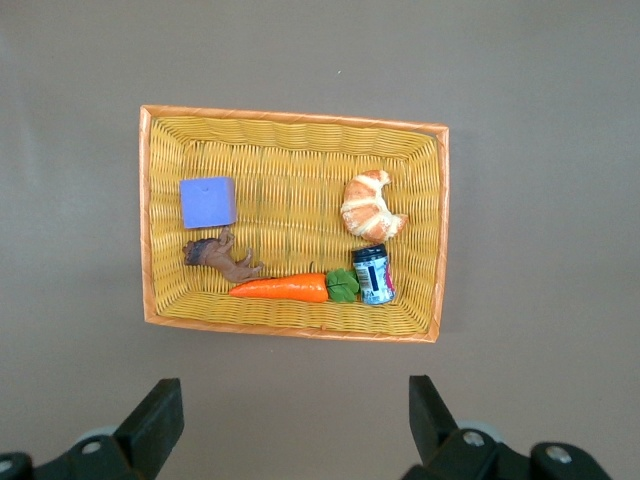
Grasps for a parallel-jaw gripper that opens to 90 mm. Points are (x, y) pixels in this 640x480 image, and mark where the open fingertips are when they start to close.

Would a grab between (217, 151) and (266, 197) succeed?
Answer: No

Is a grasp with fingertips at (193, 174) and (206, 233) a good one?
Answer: Yes

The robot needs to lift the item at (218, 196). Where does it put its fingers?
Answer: [[179, 207], [244, 201]]

